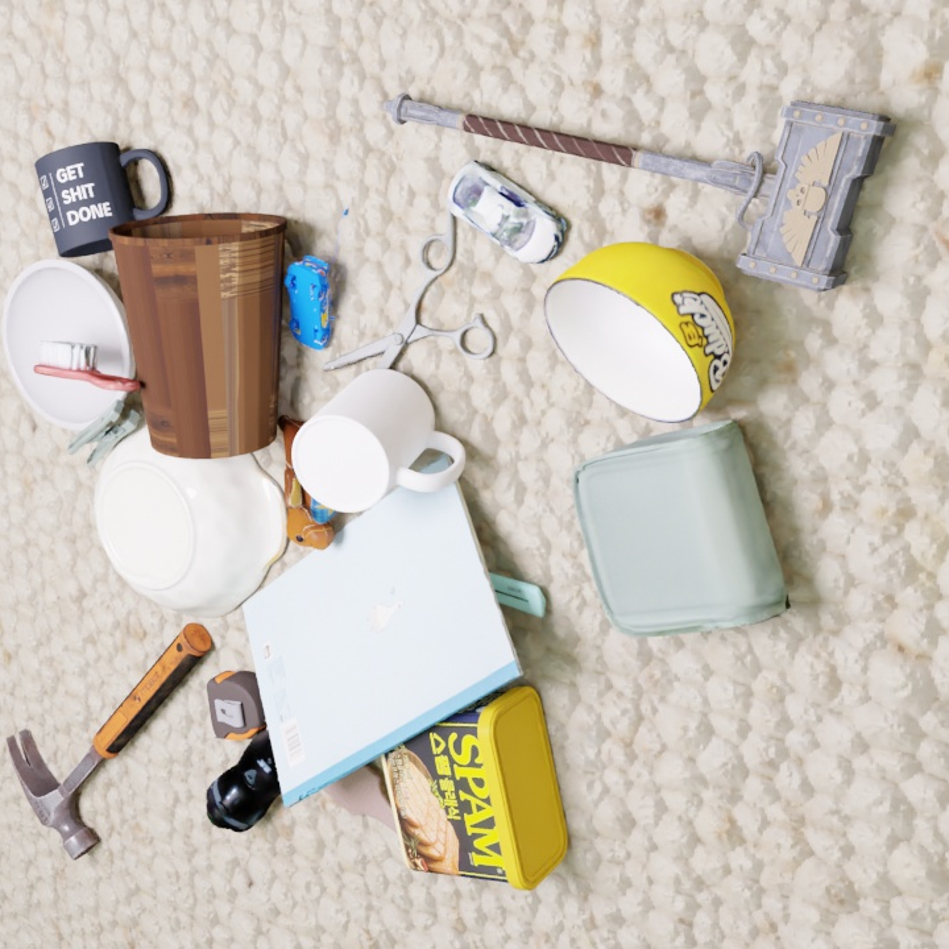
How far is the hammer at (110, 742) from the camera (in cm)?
114.8
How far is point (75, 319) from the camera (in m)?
1.03
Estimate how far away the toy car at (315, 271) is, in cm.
91.4
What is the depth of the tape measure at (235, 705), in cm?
104.1
